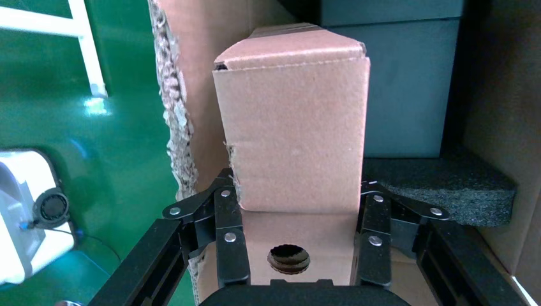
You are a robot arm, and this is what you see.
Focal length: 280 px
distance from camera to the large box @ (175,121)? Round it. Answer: about 8 inches
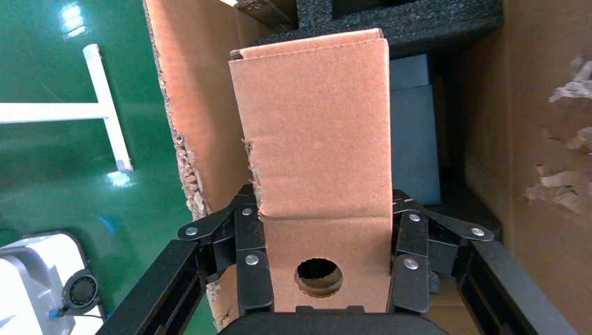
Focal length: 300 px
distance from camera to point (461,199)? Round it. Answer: about 17 inches
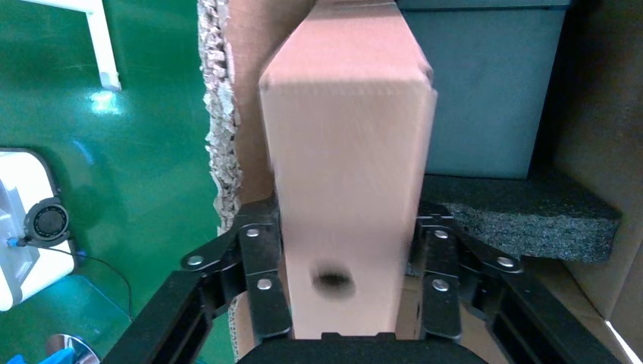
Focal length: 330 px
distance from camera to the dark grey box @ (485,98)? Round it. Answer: about 13 inches
